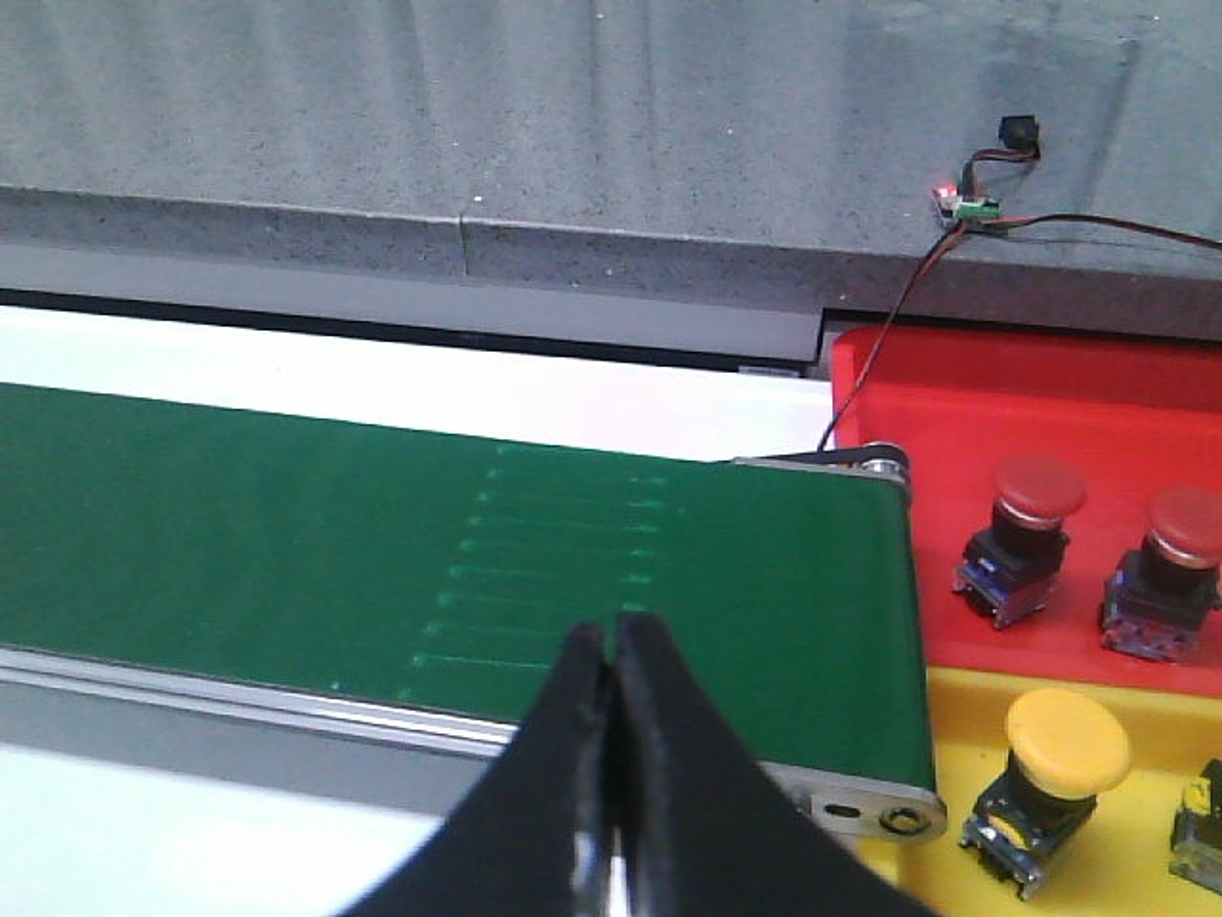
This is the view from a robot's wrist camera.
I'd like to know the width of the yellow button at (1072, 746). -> roughly 3.7 cm
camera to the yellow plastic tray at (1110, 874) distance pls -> Close to 35.0 cm.
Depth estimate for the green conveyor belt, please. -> The depth is 38.8 cm.
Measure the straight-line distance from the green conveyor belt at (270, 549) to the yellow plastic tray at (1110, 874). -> About 34.6 cm, straight-line.
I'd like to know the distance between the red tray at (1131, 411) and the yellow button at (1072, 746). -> Roughly 32.2 cm in a straight line.
